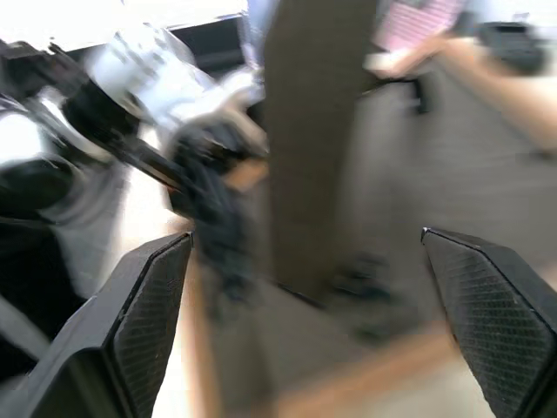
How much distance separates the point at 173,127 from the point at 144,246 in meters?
0.138

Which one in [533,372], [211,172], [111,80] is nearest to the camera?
[533,372]

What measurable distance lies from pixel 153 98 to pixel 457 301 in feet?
0.719

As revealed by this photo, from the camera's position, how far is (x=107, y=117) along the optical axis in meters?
0.267

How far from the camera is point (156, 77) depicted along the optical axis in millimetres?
233

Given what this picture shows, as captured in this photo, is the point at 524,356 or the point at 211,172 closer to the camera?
the point at 524,356

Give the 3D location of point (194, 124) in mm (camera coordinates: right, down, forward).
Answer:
(-47, -50, 203)

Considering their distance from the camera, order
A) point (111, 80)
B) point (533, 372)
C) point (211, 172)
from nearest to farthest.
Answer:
point (533, 372)
point (211, 172)
point (111, 80)

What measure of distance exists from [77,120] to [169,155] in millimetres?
123

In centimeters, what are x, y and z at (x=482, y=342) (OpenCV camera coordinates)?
(4.4, 2.8, 7.2)

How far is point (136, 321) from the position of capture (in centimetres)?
6.4

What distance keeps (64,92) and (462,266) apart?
11.73 inches

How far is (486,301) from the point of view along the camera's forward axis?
0.072 meters

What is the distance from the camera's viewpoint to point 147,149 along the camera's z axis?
0.206 m

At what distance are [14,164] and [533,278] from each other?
0.330 metres

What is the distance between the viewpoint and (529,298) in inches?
2.43

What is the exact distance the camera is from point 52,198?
0.999ft

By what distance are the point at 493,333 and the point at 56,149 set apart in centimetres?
32.0

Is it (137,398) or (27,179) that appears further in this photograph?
(27,179)

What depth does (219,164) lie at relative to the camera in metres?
0.197

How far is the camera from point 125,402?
0.063 m

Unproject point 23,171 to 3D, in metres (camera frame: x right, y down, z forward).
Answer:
(-0.201, -0.030, 0.273)
